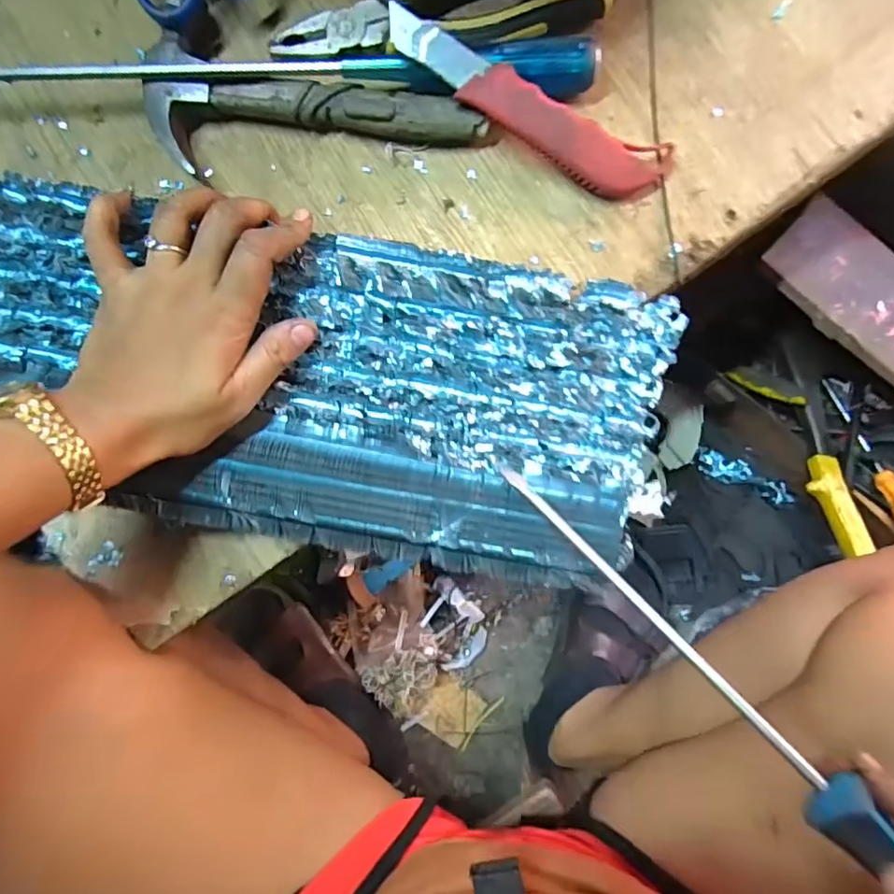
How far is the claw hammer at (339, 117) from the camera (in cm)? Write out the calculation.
Edges: (144, 61), (492, 135)
Physical size across the line of sight ≈ 20.4 cm
Size in the image = √((492 - 144)² + (135 - 61)²) = 356 px
Focal length ≈ 570 px
Depth = focal length · physical size / size in the image = 570 · 20.4 / 356 = 32.7 cm
